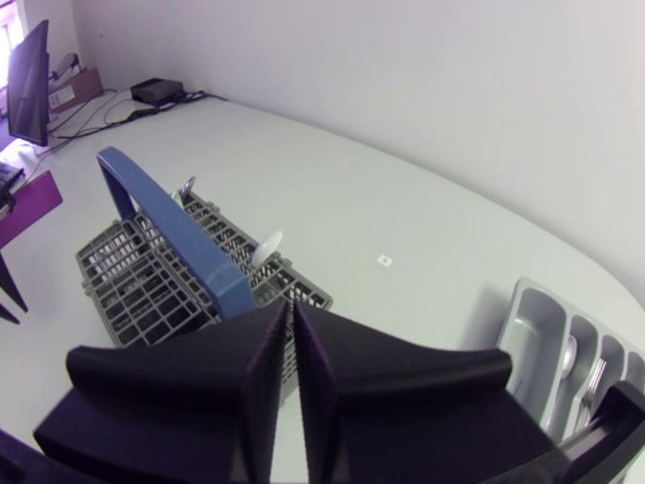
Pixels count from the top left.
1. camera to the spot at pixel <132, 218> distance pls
10.5 inches
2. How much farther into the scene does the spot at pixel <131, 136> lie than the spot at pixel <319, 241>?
9.9 inches
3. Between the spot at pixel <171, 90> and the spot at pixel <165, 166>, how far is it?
18.7 inches
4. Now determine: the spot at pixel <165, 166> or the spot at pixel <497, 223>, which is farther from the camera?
the spot at pixel <165, 166>
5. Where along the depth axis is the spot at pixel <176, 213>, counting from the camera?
5.5 inches
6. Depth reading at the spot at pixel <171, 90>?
33.2 inches
